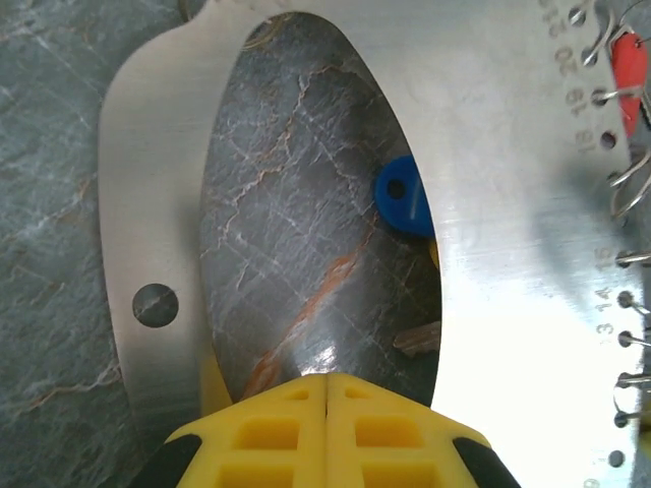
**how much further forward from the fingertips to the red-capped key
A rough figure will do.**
128 mm forward.

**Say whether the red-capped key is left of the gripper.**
no

